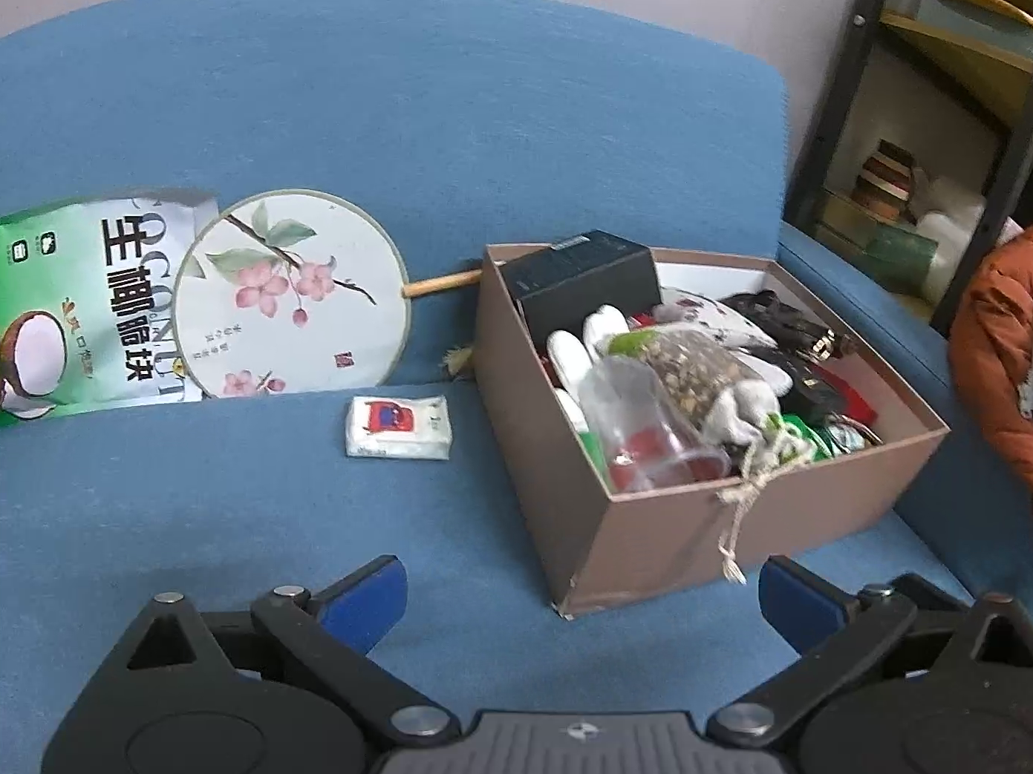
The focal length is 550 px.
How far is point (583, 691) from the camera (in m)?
0.281
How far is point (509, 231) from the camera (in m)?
0.438
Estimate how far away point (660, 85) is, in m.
0.442
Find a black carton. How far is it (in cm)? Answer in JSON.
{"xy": [589, 280], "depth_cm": 35.2}
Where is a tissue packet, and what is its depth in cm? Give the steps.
Position in the image: (399, 428)
Endpoints: (344, 428), (451, 428)
Apparent size = 451 − 344 = 107 px
Actual size ≈ 7.8 cm
Distance = focal length × actual size ÷ apparent size = 550 × 7.8 ÷ 107 = 40.1 cm
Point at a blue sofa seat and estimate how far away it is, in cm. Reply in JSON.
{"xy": [217, 500], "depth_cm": 30.6}
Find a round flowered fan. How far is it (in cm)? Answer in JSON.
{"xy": [291, 291], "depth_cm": 37.9}
